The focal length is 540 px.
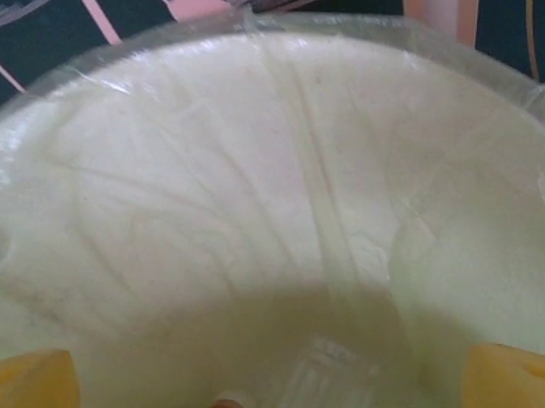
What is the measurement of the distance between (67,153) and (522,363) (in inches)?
7.90

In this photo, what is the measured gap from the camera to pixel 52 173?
0.232 m

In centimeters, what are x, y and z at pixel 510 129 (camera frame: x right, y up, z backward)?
(7.3, 2.3, -16.7)

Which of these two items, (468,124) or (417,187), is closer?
(468,124)

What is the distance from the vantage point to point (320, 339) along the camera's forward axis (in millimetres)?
378

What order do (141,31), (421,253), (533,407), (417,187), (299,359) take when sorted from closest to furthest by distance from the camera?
(533,407)
(417,187)
(421,253)
(141,31)
(299,359)

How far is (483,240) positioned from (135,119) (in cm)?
15.4

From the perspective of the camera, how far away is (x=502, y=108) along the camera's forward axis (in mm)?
165

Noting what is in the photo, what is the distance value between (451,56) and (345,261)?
0.532 feet

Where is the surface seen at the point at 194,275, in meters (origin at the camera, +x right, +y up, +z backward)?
(-0.046, -0.041, -0.314)

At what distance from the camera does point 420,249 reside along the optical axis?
0.855ft

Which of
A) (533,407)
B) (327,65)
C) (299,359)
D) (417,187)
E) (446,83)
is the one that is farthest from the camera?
(299,359)

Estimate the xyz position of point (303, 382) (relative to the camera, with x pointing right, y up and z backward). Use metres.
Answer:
(0.021, -0.127, -0.388)

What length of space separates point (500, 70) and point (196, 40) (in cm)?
11.5

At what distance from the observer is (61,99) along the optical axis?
0.218 meters

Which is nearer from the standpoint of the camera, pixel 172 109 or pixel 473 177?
pixel 473 177

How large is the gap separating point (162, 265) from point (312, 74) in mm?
142

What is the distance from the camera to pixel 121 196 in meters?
0.258

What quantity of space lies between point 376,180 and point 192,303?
145mm

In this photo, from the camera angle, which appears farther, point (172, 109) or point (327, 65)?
point (172, 109)

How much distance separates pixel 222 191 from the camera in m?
0.277

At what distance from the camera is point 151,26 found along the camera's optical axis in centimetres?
32.0

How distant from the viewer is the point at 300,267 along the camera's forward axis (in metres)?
0.330
